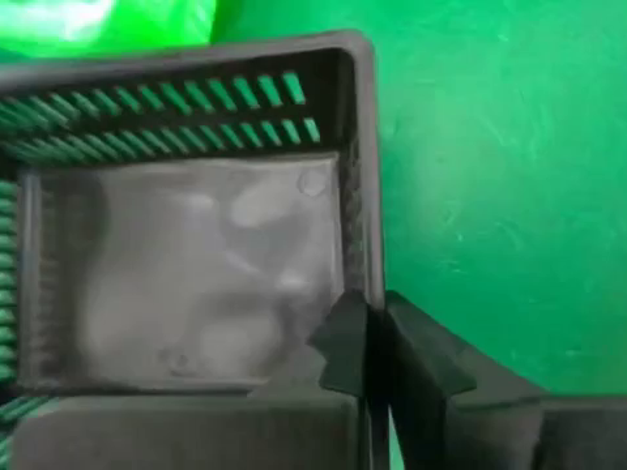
Prompt: Roughly how far is the black basket at pixel [371, 294] from the point at [278, 85] in the actual scene? Report lengths in mm. Roughly is fine. Answer in JSON.
Response: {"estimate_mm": 59}

Prompt: I want the one farther from the camera, the point at [268, 259] or the black basket at pixel [371, 294]. Answer in JSON.
Response: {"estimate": "point at [268, 259]"}

Prompt: What depth would a depth sensor at the camera report for the point at [278, 85]? Report lengths in mm. Roughly is fine. Answer in JSON.
Response: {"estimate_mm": 111}

